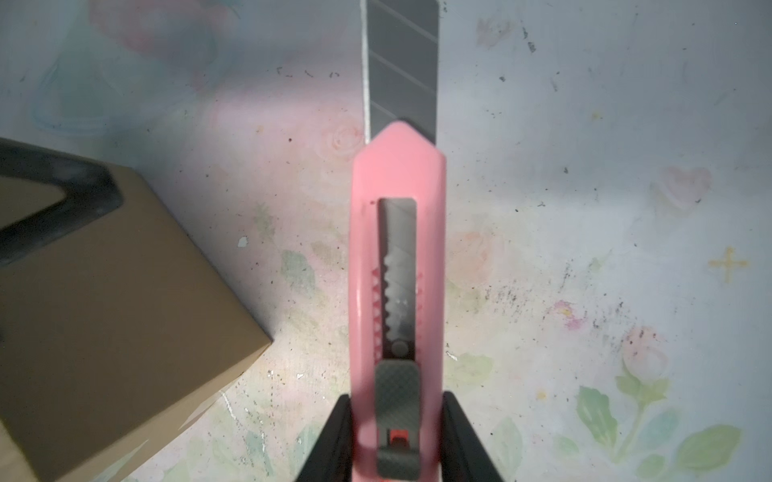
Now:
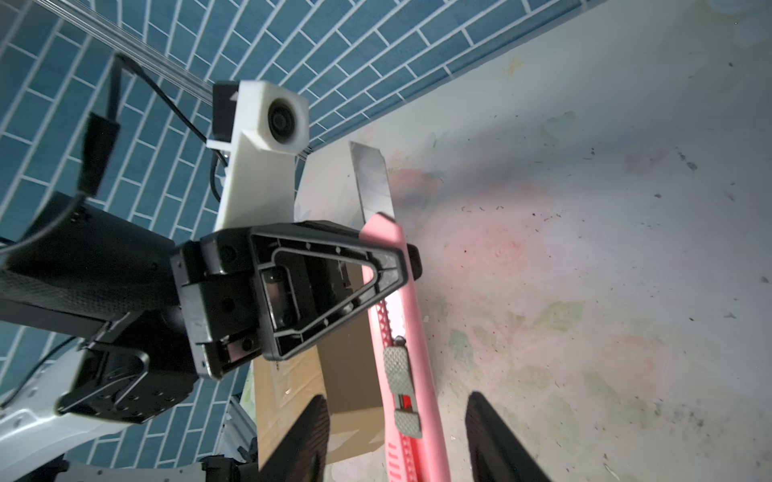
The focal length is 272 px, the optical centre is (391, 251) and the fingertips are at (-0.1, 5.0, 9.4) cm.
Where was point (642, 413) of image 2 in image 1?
[476, 300]
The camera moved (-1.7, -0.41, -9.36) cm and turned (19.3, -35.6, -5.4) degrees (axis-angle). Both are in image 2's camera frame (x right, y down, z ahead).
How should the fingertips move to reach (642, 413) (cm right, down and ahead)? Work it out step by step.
Match in image 1: (476, 300)
Lens distortion: small
Corrected for the turn = (476, 300) rotated by (-19.3, 35.6, 5.4) degrees = (791, 510)
Disparity in x = 791 - 642 = 149 px
Pixels from centre = 791 - 391 = 400 px
Depth = (focal length * move right - pixels from centre * move ahead) / disparity = (272 * (-1.7) - 400 * (-9.36)) / 149 = (-462.4 - (-3744)) / 149 = 3281.6 / 149 = 22.0 cm
Right of the camera ≈ 20.4 cm
Down from the camera ≈ 12.2 cm
From the fingertips = (right, down, depth) - fingertips = (20.4, 12.2, 22.0) - (-0.1, 5.0, 9.4) = (20.5, 7.2, 12.6) cm
Would the fingertips close on that exact spot? no
